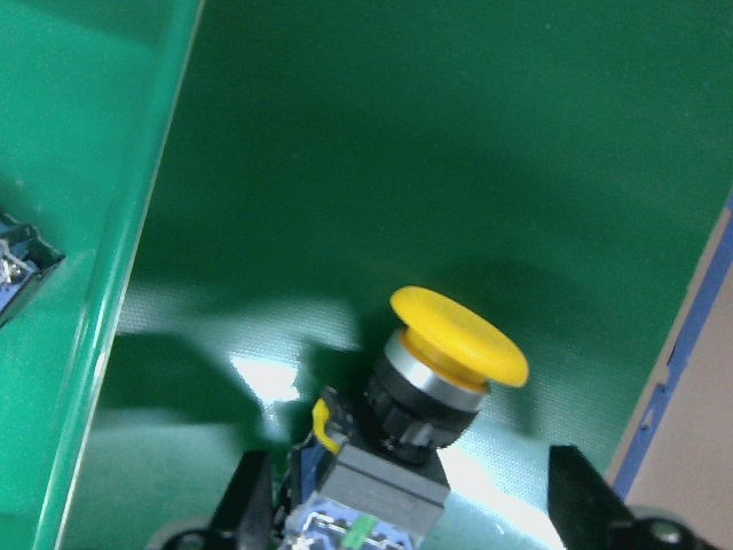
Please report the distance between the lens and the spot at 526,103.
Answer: around 5.4 in
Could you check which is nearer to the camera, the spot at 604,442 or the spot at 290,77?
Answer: the spot at 290,77
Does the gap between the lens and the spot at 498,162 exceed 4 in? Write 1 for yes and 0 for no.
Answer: 1
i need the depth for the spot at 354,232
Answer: around 5.4 in
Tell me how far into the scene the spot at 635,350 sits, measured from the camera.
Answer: around 6.1 in
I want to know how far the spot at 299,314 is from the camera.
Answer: around 5.5 in
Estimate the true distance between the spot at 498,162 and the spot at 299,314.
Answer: around 2.6 in
